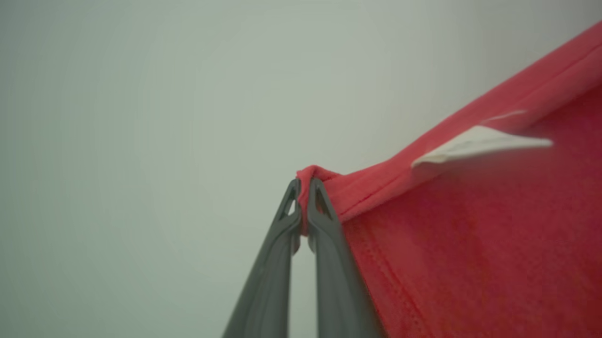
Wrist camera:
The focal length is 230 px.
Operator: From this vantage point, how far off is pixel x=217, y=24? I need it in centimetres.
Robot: 36.9 cm
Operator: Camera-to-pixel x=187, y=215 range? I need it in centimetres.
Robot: 36.8 cm
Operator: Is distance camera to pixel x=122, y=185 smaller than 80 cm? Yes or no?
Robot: Yes
